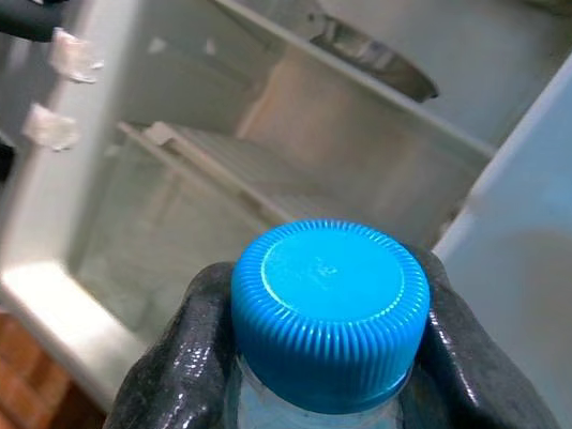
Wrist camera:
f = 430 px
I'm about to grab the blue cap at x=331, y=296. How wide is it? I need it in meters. 0.029 metres.
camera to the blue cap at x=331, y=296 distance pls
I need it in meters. 0.065 metres.
